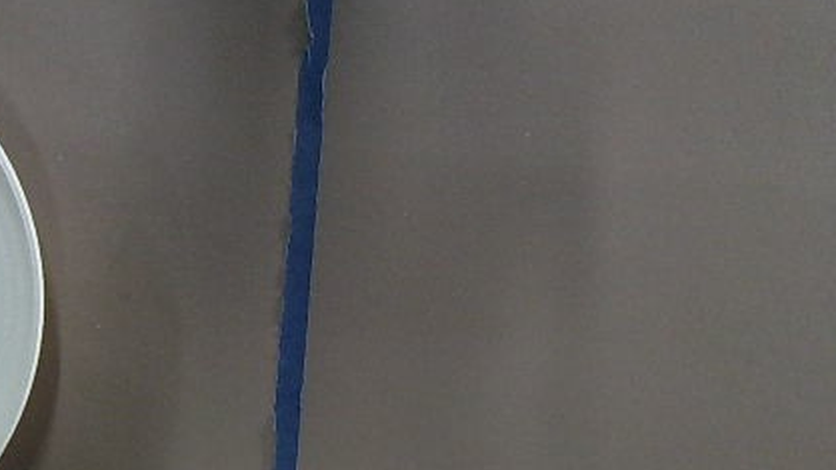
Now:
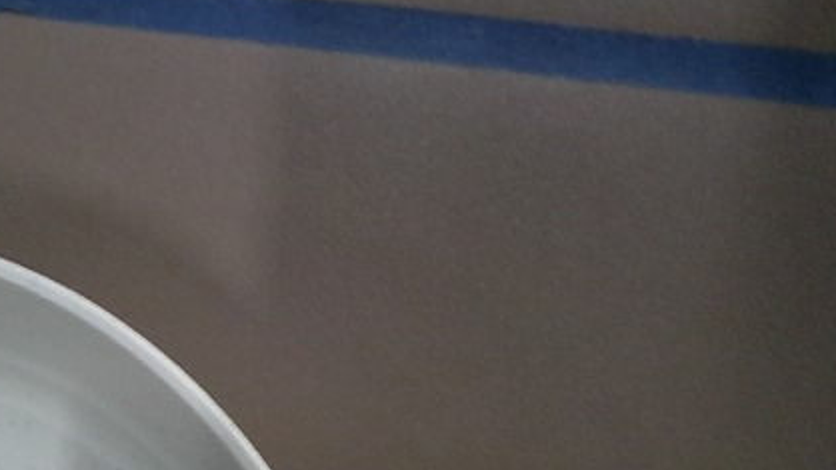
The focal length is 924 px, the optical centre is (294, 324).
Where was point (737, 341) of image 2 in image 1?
[146, 53]
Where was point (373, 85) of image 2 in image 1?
out of view
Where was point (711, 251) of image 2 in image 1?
[129, 6]
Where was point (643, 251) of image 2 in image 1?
[95, 9]
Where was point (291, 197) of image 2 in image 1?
out of view
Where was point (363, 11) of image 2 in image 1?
out of view
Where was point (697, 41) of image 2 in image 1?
out of view
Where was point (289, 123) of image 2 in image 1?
out of view
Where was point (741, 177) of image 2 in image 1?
out of view
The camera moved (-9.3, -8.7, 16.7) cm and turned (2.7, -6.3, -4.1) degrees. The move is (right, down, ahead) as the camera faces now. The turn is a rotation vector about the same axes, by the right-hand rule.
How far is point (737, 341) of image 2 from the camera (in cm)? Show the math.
Match in image 1: (146, 53)
Lens distortion: small
Without the rotation = (146, 53) rotated by (-2.7, 6.3, 4.1) degrees = (268, 96)
Parallax in x = 268 - 737 = -469 px
Pixels from centre = 268 - 294 = -26 px
Depth = (focal length · move right - pixels from centre · move ahead) / parallax = (924 · (-9.3) - (-26) · 16.7) / (-469) = (-8593.2 - (-434.2)) / (-469) = -8159 / (-469) = 17.4 cm
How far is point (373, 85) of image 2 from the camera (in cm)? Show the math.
Match in image 1: out of view, so can't triangulate
Depth ≈ 18.1 cm
